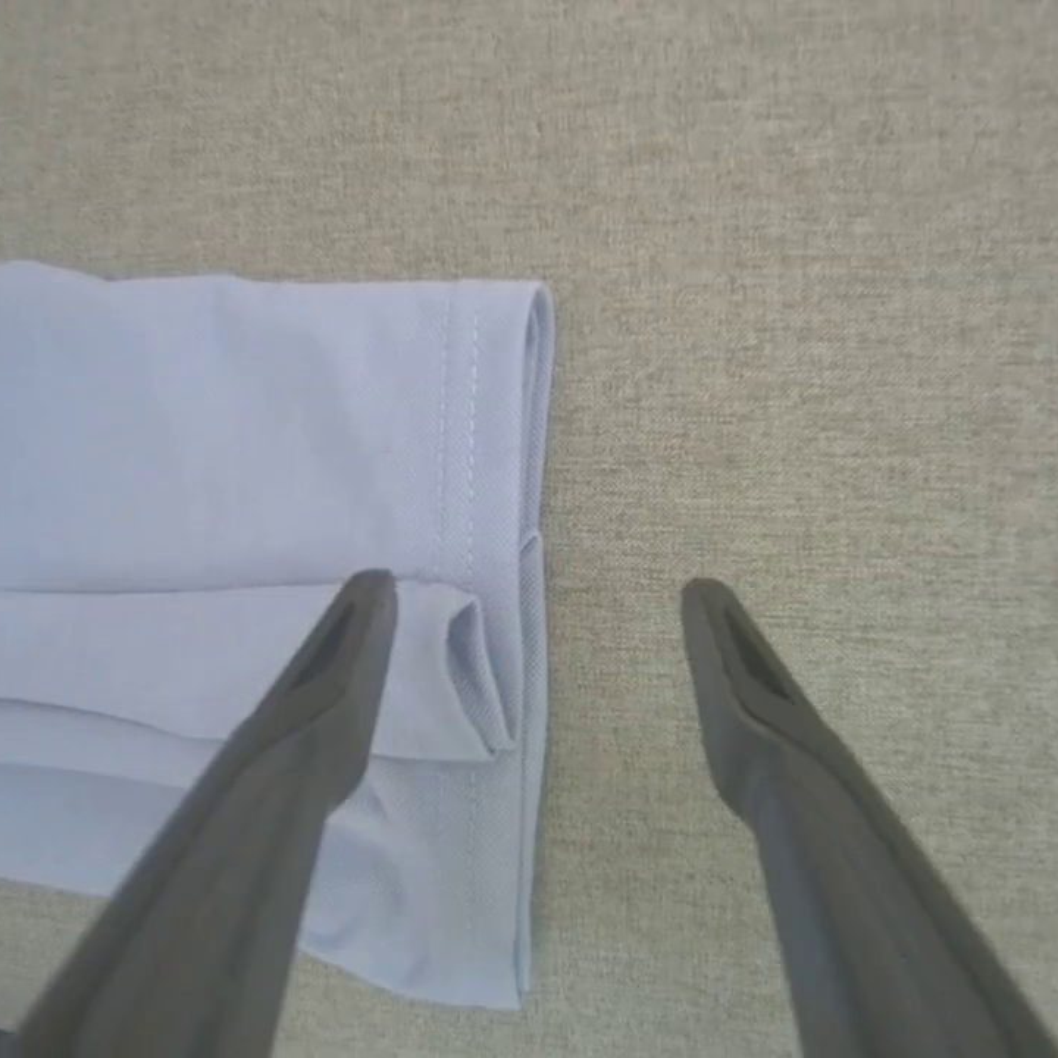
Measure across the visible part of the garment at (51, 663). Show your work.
Physical size ≈ 15.1 cm
Opposite edges: (43, 884), (66, 272)
Apparent size = √((66 − 43)² + (884 − 272)²) = 612 px
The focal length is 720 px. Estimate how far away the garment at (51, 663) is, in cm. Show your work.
Distance = focal length × physical size / apparent size = 720 × 15.1 / 612 = 17.8 cm
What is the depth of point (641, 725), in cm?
14.7
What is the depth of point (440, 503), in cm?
14.7
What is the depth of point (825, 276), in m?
0.140
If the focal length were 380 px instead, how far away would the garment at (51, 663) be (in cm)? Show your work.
Distance = focal length × physical size / apparent size = 380 × 15.1 / 612 = 9.4 cm
